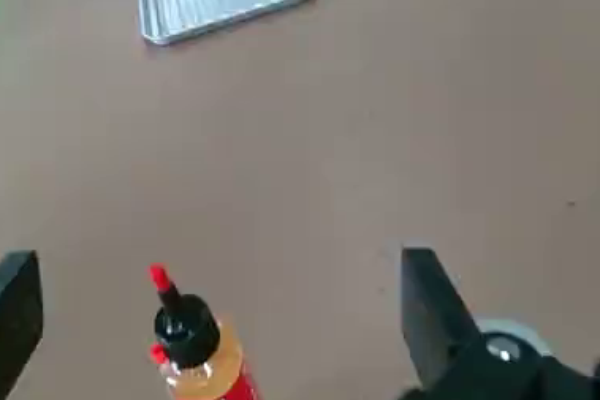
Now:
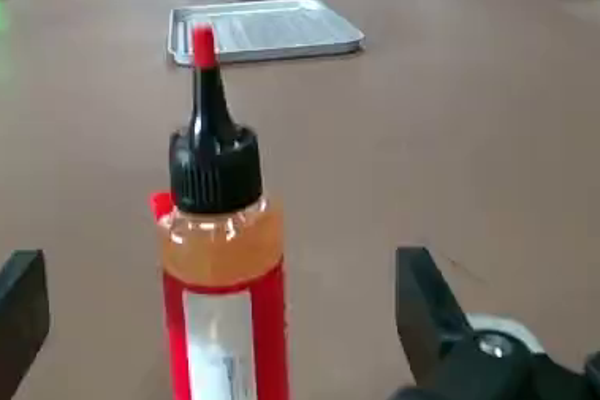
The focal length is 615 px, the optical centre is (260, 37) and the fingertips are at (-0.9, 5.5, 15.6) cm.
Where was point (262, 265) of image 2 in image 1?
[230, 379]
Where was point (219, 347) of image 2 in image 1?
out of view
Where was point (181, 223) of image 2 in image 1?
[172, 372]
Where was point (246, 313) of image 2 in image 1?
out of view
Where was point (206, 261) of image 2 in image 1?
[196, 392]
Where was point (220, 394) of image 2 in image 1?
out of view
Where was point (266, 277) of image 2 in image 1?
[236, 386]
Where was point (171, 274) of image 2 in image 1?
out of view
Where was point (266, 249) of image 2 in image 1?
[233, 373]
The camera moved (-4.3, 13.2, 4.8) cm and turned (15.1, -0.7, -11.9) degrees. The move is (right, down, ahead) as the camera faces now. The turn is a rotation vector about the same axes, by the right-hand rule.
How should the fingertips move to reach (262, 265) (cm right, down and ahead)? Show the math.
Same point in image 1: (230, 379)
Lens distortion: small
With the camera's turn undone = (230, 379) rotated by (-15.1, 0.7, 11.9) degrees = (128, 615)
Parallax in y = 615 - 265 = 350 px
Pixels from centre = 615 - 37 = 578 px
Depth = (focal length * move down - pixels from centre * move ahead) / parallax = (615 * 13.2 - 578 * 4.8) / 350 = (8118 - 2774.4) / 350 = 5343.6 / 350 = 15.3 cm
Right of the camera = (x - centre x) * depth / focal length = (262 - 260) * 15.3 / 615 = 0.0 cm
Down from the camera = (y - centre y) * depth / focal length = (265 - 37) * 15.3 / 615 = 5.7 cm
From the fingertips = (right, down, depth) - fingertips = (0.0, 5.7, 15.3) - (-0.9, 5.5, 15.6) = (0.9, 0.2, -0.3) cm
Would closing now pinch that exact spot? yes
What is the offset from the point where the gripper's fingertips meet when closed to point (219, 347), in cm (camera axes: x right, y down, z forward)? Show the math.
Same point in image 1: out of view, so can't triangulate
Depth ~ 14.9 cm
Right of the camera = (x - centre x) * depth / focal length = (219 - 260) * 14.9 / 615 = -1.0 cm
Down from the camera = (y - centre y) * depth / focal length = (347 - 37) * 14.9 / 615 = 7.5 cm
From the fingertips = (right, down, depth) - fingertips = (-1.0, 7.5, 14.9) - (-0.9, 5.5, 15.6) = (-0.1, 2.0, -0.7) cm
Would closing now pinch that exact spot? no
